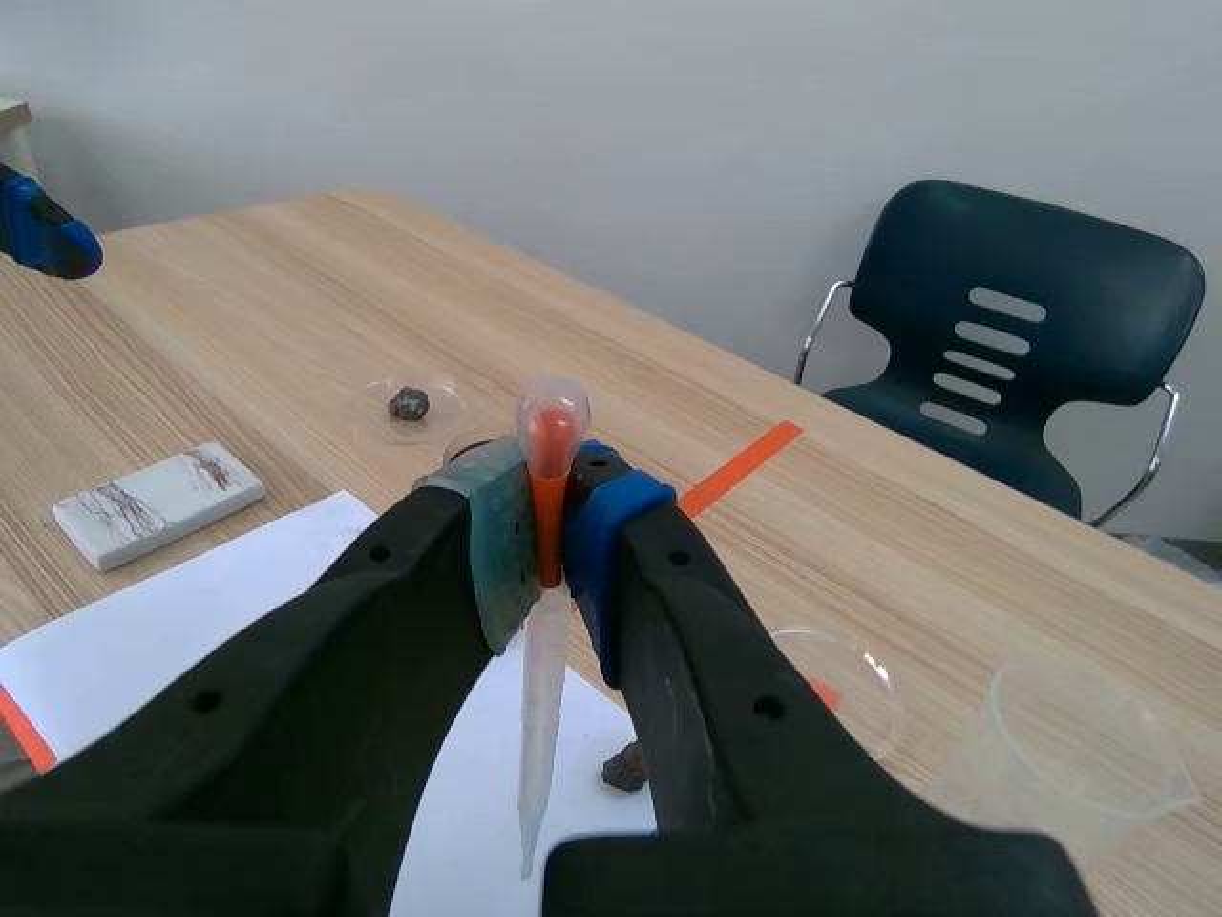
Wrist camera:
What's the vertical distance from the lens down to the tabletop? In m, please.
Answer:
The lens's height over the tabletop is 0.339 meters.
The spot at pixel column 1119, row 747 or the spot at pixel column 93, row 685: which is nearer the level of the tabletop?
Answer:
The one that's lower is the spot at pixel column 93, row 685.
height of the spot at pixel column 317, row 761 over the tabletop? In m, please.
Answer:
Relative to the tabletop, the height of the spot at pixel column 317, row 761 is 0.272 meters.
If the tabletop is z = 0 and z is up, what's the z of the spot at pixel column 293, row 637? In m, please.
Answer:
The spot at pixel column 293, row 637 is 0.280 meters above the tabletop.
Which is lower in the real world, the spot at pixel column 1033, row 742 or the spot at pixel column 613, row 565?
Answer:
Of the spot at pixel column 1033, row 742 and the spot at pixel column 613, row 565, the spot at pixel column 1033, row 742 is lower.
